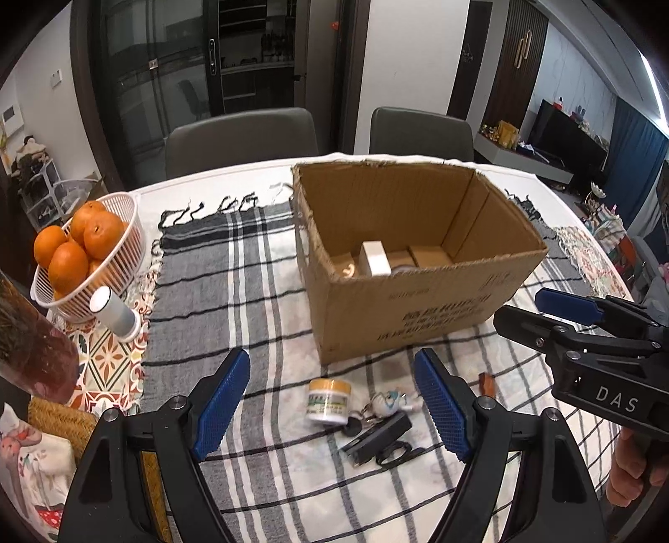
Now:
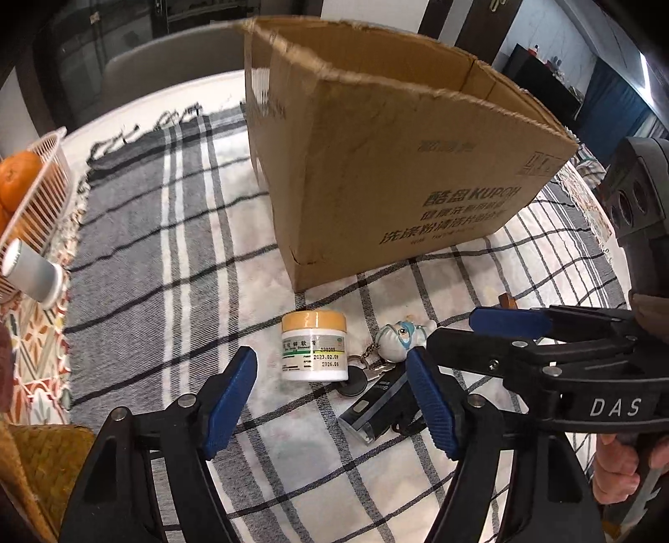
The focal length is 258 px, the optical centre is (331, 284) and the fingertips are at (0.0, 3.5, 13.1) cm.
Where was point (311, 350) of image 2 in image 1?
[325, 402]
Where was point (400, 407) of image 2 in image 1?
[382, 445]
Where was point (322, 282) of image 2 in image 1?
[340, 360]
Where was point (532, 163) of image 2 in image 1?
[493, 281]
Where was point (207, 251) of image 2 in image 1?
[263, 329]
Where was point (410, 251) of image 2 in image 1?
[405, 342]
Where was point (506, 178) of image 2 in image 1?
[472, 294]
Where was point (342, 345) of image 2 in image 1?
[345, 402]
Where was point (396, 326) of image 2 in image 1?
[385, 394]
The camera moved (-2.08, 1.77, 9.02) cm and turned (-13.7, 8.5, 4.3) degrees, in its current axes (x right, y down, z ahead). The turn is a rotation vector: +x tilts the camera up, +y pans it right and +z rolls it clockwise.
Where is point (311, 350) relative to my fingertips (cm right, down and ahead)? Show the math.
In image 1: (325, 402)
Lens distortion: too large to triangulate
Depth ~ 13.4 cm
Right of the camera ~ -1.1 cm
Down from the camera ~ 3.6 cm
Offset = (right, down, depth) - fingertips = (-1.1, 3.6, 13.4) - (0.0, 3.5, 13.1) = (-1.1, 0.1, 0.3) cm
Would the fingertips close on that exact spot? yes
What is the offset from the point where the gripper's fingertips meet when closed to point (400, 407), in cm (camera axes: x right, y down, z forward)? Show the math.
In image 1: (382, 445)
Lens distortion: too large to triangulate
Depth ~ 13.9 cm
Right of the camera ~ 4.2 cm
Down from the camera ~ 7.5 cm
Offset = (right, down, depth) - fingertips = (4.2, 7.5, 13.9) - (0.0, 3.5, 13.1) = (4.2, 4.0, 0.8) cm
Would the fingertips close on that exact spot? no
